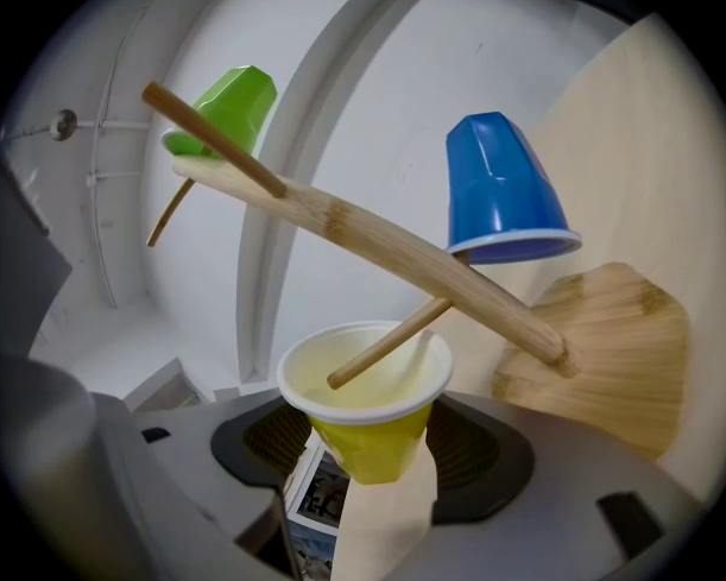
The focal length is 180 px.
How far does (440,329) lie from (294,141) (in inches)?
32.75

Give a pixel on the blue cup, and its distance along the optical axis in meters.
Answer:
(502, 191), 0.057 meters

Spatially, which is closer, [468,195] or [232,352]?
[468,195]

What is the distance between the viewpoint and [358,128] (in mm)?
514

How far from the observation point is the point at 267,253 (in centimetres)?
80.7

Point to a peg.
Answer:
[383, 346]

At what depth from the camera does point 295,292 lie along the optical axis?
2.784 ft

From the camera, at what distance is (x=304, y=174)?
62.2 centimetres

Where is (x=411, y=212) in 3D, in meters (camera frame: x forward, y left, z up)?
(0.586, -0.168, 0.274)

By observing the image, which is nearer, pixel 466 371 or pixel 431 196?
pixel 466 371

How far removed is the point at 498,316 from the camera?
6.8cm

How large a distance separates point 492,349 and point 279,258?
2.804 ft

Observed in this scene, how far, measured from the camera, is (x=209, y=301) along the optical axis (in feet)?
2.84

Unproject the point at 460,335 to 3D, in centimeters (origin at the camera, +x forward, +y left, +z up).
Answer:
(26.3, -15.7, -7.2)

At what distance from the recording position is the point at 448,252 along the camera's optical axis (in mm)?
75

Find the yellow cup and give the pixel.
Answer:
(365,405)

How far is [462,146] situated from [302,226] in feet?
0.30

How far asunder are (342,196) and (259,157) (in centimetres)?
33.3

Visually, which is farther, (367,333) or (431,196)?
(431,196)

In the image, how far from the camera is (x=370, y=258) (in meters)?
0.08
